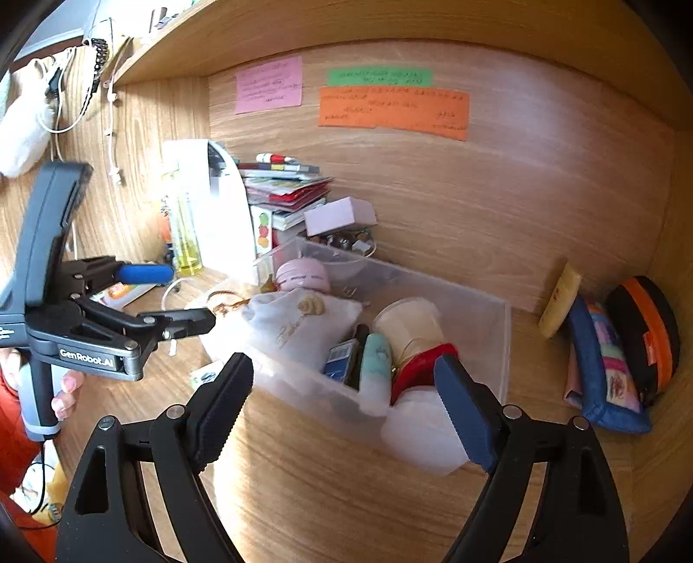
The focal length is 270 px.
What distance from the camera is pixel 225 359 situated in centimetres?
23.6

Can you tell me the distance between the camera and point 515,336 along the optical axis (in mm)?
286

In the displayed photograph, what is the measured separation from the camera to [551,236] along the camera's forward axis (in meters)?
0.261

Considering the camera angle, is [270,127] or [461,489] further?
[270,127]

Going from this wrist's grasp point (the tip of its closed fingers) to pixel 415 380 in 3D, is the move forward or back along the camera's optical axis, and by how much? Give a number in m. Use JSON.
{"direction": "forward", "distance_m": 0.043}

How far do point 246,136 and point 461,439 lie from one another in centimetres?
50.3

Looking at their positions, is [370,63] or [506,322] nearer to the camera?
[506,322]

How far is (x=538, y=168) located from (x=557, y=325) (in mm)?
197

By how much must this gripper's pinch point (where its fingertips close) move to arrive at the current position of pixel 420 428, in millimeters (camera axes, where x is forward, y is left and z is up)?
(5, -43, -44)

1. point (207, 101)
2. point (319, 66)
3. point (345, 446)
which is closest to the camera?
point (345, 446)

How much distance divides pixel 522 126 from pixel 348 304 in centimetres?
29.3

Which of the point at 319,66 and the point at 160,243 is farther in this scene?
the point at 160,243

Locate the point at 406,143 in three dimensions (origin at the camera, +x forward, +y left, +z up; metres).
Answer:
(0.301, -0.081, 0.185)

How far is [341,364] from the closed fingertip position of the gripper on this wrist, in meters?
0.074

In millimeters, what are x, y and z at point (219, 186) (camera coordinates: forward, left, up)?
(309, 164, 135)

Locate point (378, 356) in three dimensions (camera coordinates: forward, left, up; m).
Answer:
(0.197, -0.027, -0.052)

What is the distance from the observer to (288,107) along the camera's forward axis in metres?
0.340

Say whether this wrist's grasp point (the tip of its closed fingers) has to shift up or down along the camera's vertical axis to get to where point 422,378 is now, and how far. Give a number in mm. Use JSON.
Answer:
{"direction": "down", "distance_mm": 26}

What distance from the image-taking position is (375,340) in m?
0.213

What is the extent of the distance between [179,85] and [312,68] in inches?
10.16

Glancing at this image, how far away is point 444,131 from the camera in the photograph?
0.269 metres

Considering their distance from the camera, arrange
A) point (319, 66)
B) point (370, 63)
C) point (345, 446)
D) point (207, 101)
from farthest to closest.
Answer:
point (207, 101)
point (319, 66)
point (370, 63)
point (345, 446)

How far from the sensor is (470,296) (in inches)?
9.52

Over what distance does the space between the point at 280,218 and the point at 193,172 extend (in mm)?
131

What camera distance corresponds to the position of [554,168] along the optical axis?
0.220 metres

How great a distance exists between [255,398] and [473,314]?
0.226 meters

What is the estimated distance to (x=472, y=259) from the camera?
1.098 feet
